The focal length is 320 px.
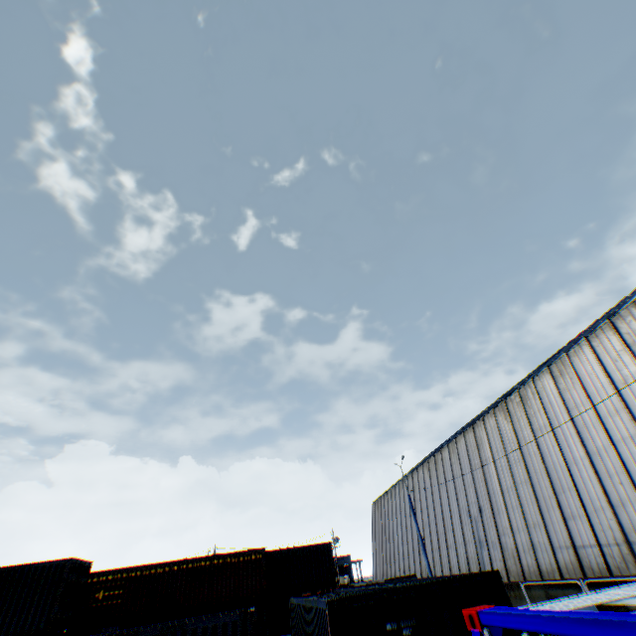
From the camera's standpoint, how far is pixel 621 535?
13.3 metres

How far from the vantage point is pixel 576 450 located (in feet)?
52.9

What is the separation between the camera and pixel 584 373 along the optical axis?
16.4m

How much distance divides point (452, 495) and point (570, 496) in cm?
1206

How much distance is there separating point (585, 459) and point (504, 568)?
9.34 metres

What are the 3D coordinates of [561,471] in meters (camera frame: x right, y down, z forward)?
(12.85, 8.09, 16.75)

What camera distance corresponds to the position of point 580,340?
17.5 m

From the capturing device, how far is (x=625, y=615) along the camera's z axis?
1.71 metres

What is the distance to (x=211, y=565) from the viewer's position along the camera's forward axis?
22781 mm

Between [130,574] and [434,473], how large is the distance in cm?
2546

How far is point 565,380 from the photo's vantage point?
17469mm

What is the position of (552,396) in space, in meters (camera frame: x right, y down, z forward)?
(13.41, 4.47, 18.22)

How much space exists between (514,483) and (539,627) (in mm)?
22359

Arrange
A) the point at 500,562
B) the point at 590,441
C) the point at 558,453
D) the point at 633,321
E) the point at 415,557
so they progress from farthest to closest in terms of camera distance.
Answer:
the point at 415,557 > the point at 500,562 > the point at 558,453 > the point at 590,441 > the point at 633,321

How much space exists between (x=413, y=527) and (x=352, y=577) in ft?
132

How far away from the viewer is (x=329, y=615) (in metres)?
8.24

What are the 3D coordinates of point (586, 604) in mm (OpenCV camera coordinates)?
(1985, 2117, 2348)

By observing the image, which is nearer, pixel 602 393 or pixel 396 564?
pixel 602 393

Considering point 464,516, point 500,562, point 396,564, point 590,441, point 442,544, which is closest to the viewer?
point 590,441

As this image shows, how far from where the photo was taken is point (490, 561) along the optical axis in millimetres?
20703

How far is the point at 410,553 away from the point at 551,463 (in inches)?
855

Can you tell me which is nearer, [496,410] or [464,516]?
[496,410]
